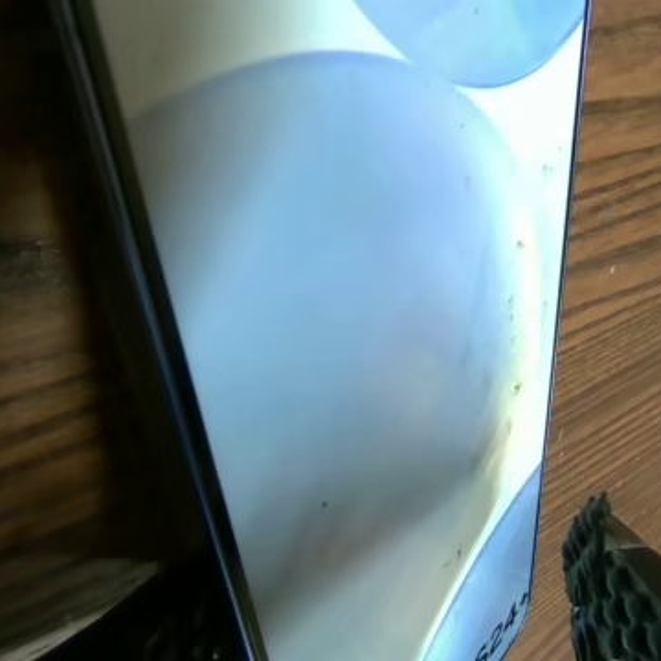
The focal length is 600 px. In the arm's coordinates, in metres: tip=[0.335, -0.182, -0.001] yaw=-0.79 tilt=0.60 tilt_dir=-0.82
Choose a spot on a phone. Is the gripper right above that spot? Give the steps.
Phone: pixel (333, 136)
Spot straight below the gripper: (378, 531)
Error right in the picture ≈ -0.005 m
Error up in the picture ≈ 0.062 m
Picture right, in the arm's axes = (cos(yaw), sin(yaw)) = (cos(-0.79), sin(-0.79)) = (0.704, -0.710)
Picture up, in the arm's axes = (-sin(yaw), cos(yaw)) = (0.710, 0.704)
Move = error right * picture right + error up * picture up = -0.005 * (0.704, -0.710) + 0.062 * (0.710, 0.704) = (0.040, 0.047) m
Goal = tip + move = (0.335, -0.182) + (0.040, 0.047) = (0.375, -0.135) m
Distance to move = sqrt(0.040^2 + 0.047^2) = 0.062 m
Lined up (within 0.02 m)? 0.062 >= 0.02, so no
